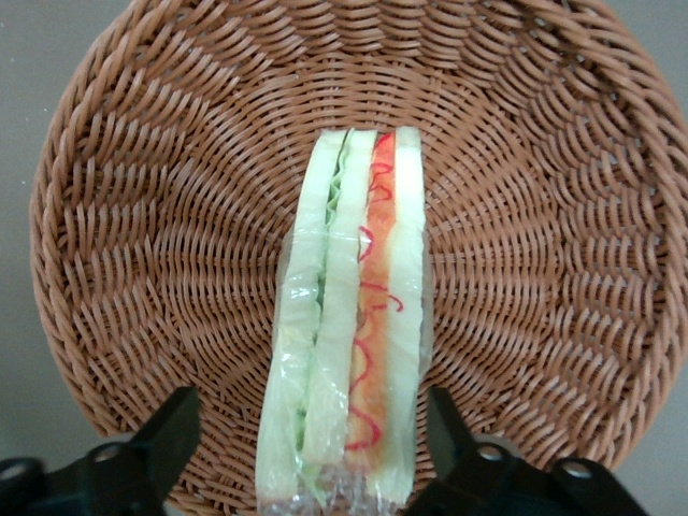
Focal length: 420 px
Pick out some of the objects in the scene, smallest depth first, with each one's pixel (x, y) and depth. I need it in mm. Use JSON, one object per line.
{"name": "wrapped sandwich", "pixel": [352, 341], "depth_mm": 135}
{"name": "brown wicker basket", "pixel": [174, 157], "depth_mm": 216}

